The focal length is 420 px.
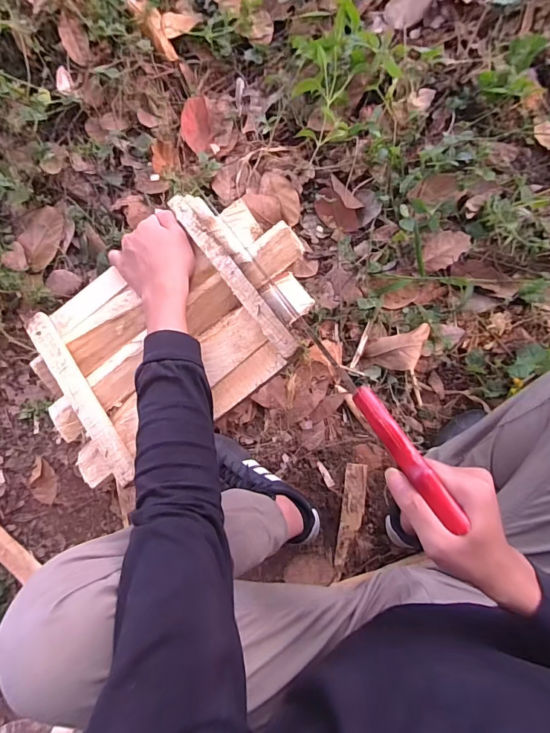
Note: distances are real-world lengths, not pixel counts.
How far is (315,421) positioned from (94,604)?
507 mm

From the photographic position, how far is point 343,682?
31.2cm

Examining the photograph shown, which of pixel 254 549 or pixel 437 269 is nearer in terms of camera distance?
pixel 254 549

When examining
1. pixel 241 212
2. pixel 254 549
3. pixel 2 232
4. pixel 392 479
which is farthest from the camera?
pixel 2 232

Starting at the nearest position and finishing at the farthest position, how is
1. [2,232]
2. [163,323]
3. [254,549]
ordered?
[163,323] < [254,549] < [2,232]

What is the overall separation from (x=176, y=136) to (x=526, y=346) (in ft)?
2.50

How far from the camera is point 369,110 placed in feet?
2.54

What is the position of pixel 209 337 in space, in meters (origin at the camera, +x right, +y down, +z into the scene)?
(-0.079, -0.035, 0.501)

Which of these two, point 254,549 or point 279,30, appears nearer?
point 254,549

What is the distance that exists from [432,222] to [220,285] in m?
0.45

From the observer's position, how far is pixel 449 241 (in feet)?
2.46

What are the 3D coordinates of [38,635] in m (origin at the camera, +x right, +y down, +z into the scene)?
(-0.175, 0.198, 0.308)

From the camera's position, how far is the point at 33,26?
2.557 feet

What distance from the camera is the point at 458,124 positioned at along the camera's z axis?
75.6 centimetres

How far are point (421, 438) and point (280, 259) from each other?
1.437ft

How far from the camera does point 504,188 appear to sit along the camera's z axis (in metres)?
0.74

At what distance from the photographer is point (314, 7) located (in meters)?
0.83

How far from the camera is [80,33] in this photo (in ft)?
2.57

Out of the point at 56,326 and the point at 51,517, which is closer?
the point at 56,326

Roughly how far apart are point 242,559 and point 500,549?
330 millimetres

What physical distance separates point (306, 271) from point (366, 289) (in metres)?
0.12

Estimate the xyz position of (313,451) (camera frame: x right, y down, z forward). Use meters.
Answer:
(0.072, 0.159, 0.783)

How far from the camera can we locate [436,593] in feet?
1.52
